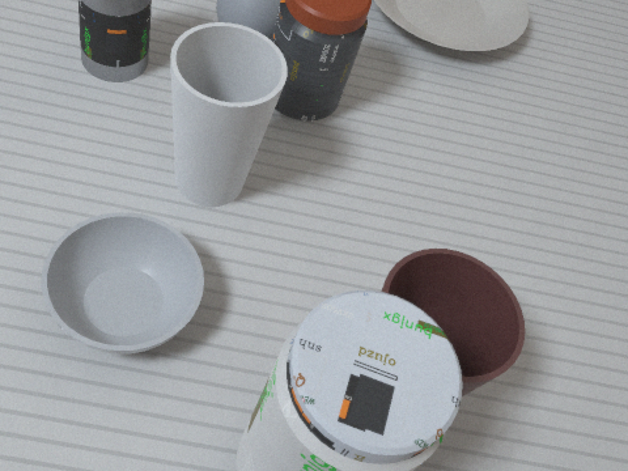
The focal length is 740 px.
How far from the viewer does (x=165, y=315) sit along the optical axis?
424 millimetres

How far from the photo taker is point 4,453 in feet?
1.21

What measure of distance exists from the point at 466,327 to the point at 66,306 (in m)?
0.22

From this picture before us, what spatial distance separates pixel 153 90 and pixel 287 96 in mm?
97

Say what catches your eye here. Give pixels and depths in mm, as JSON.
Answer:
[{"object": "jar", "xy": [319, 37], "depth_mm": 474}, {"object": "bowl", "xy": [122, 283], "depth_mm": 431}, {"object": "ball", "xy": [251, 0], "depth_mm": 526}, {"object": "bottle", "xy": [114, 7], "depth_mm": 467}]

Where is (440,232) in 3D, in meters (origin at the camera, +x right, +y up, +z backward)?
(0.087, 0.002, -0.513)

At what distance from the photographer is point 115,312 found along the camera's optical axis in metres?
0.42

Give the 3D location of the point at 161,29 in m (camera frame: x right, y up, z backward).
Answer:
(-0.117, 0.158, -0.561)

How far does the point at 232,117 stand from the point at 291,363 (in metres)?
0.17

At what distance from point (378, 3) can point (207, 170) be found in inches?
9.72

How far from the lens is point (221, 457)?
393 millimetres

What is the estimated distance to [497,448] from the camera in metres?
0.43

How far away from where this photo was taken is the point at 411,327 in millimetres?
298

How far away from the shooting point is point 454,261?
1.280 ft

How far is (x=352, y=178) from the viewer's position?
52.2 centimetres
